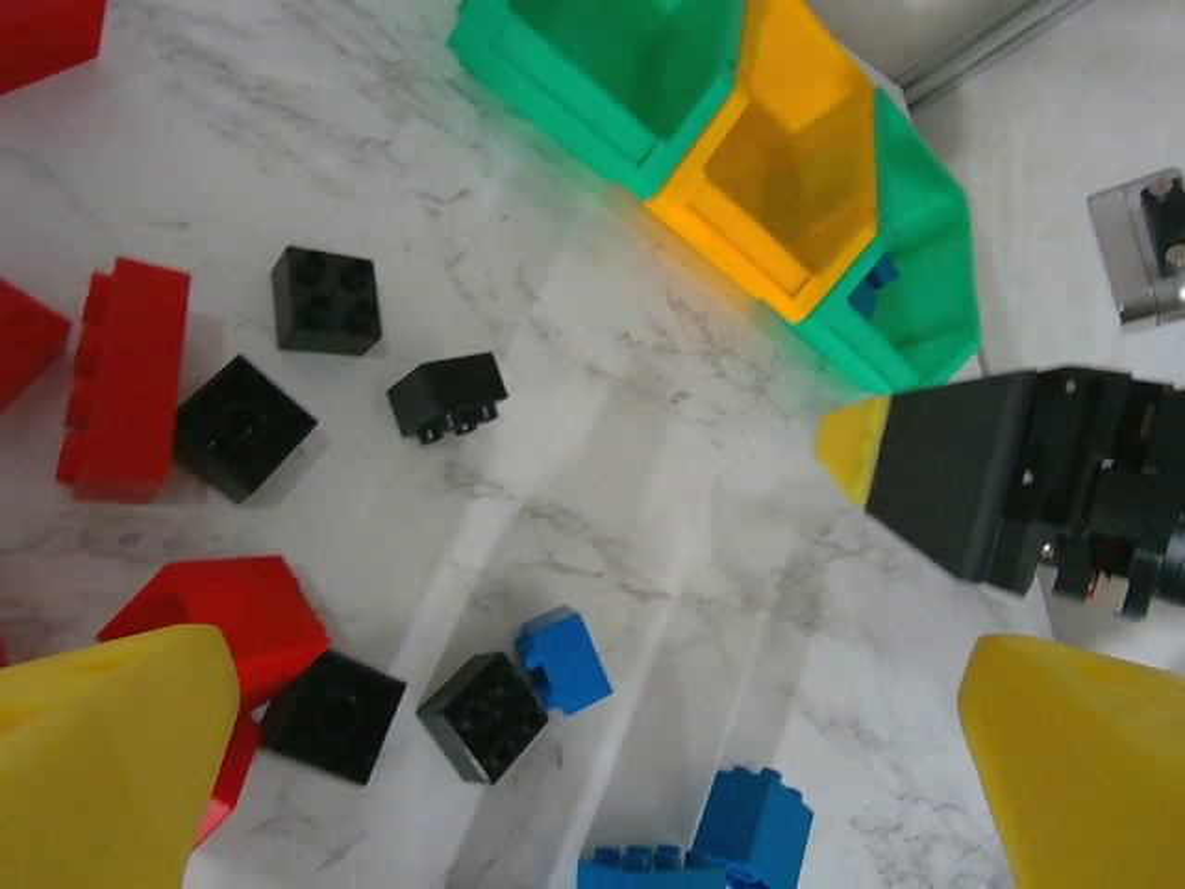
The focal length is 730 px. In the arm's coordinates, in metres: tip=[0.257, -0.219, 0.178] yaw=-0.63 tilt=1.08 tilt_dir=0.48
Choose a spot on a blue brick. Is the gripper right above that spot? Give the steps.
Blue brick: at (565, 660)
Going straight down, the gripper lands at: (265, 699)
Error right in the picture: about 0.099 m
Error up in the picture: about 0.017 m
Picture right, in the arm's axes = (cos(yaw), sin(yaw)) = (cos(-0.63), sin(-0.63)) = (0.808, -0.589)
Picture up, in the arm's axes = (-sin(yaw), cos(yaw)) = (0.589, 0.808)
Move = error right * picture right + error up * picture up = 0.099 * (0.808, -0.589) + 0.017 * (0.589, 0.808) = (0.090, -0.045) m
New position = tip + move = (0.257, -0.219) + (0.090, -0.045) = (0.347, -0.264) m
Length of the move = sqrt(0.090^2 + (-0.045)^2) = 0.101 m
Lined up (within 0.02 m)? 0.101 >= 0.02, so no
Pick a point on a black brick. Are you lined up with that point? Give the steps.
Black brick: at (484, 712)
Going straight down, the gripper lands at: (265, 699)
Error right in the picture: about 0.072 m
Error up in the picture: about -0.001 m
Picture right, in the arm's axes = (cos(yaw), sin(yaw)) = (cos(-0.63), sin(-0.63)) = (0.808, -0.589)
Picture up, in the arm's axes = (-sin(yaw), cos(yaw)) = (0.589, 0.808)
Move = error right * picture right + error up * picture up = 0.072 * (0.808, -0.589) + (-0.001) * (0.589, 0.808) = (0.058, -0.043) m
New position = tip + move = (0.257, -0.219) + (0.058, -0.043) = (0.315, -0.262) m
Length of the move = sqrt(0.058^2 + (-0.043)^2) = 0.072 m
Lined up (within 0.02 m)? 0.072 >= 0.02, so no
